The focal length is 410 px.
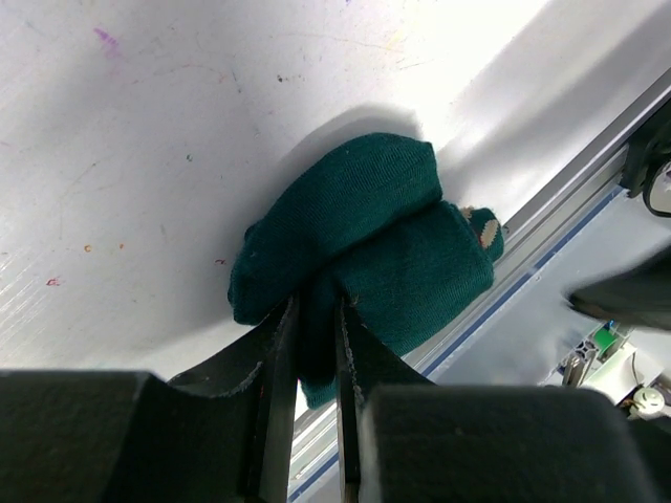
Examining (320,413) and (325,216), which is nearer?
(325,216)

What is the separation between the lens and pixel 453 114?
5.69 inches

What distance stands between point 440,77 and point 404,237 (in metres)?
0.05

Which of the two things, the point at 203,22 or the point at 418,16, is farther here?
the point at 418,16

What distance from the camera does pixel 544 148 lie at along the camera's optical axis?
0.20m

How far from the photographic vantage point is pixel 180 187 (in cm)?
10.3

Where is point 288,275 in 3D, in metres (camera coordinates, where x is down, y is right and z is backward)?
(0.007, -0.014, -0.128)

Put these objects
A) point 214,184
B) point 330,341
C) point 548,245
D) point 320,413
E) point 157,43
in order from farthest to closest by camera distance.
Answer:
point 548,245
point 320,413
point 330,341
point 214,184
point 157,43

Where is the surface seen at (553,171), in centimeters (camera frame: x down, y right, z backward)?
(-4.5, 11.8, -21.9)

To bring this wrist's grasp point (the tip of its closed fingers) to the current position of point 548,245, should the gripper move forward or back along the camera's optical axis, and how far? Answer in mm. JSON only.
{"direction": "forward", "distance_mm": 130}

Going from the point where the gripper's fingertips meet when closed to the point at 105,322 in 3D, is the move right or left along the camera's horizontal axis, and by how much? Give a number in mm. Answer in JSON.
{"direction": "left", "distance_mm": 59}

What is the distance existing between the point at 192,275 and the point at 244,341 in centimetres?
3.4

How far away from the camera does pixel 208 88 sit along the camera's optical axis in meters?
0.09

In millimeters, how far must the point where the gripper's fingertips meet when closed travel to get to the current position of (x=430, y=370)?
175

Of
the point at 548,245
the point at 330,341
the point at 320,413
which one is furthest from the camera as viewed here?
the point at 548,245

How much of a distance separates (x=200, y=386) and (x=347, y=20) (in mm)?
90

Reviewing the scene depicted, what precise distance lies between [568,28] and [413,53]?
0.08m

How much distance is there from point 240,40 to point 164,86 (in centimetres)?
2.0

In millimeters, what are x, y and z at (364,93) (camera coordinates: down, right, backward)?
(-46, 9, -117)

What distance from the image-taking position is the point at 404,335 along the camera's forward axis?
15.0cm

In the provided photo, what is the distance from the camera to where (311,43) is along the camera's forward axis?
0.10 metres

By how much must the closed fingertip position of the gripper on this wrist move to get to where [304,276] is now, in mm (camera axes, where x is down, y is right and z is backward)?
(-11, -4, 16)

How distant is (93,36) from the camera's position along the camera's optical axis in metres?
0.07

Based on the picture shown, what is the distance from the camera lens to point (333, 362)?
142 millimetres

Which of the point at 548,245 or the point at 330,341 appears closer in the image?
the point at 330,341

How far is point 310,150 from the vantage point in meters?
0.12

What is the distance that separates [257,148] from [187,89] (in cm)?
2.4
